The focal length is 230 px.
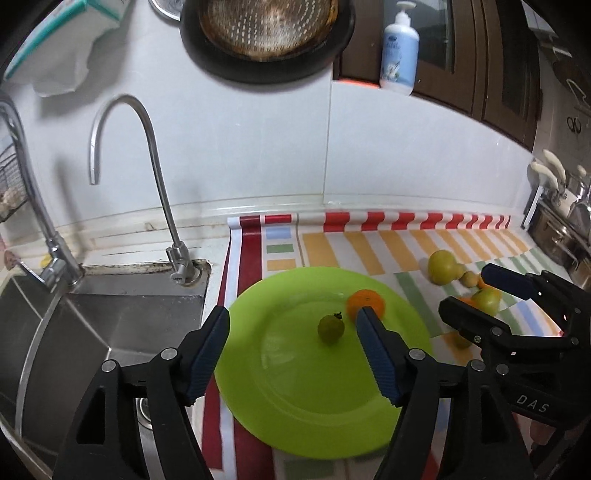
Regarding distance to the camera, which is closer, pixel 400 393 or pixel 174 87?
pixel 400 393

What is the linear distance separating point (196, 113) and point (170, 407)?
0.331 m

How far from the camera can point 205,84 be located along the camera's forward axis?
230 millimetres

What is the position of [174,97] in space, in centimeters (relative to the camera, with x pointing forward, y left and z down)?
(23.2, 16.6, -21.5)

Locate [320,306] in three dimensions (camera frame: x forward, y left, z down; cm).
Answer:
(25.4, -3.1, 6.4)

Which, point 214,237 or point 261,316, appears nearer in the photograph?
point 261,316

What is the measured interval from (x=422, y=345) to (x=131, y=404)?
0.245 metres

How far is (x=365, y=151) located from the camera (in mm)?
322

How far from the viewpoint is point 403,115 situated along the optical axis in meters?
0.284

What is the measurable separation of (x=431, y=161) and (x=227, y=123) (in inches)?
13.85

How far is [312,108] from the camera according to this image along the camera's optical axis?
0.273 meters

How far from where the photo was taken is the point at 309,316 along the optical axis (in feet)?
0.794

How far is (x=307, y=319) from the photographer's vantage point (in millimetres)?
239

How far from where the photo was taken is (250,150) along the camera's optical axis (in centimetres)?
30.3

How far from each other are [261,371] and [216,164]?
0.283 meters

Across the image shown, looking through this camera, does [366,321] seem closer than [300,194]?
Yes

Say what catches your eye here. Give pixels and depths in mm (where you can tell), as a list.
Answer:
- steel sink (96, 332)
- soap bottle (399, 48)
- lime-green plate (295, 402): 165 mm
- small green fruit (331, 328): 213 mm
- hanging black pan (266, 37)

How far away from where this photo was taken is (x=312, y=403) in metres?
0.165
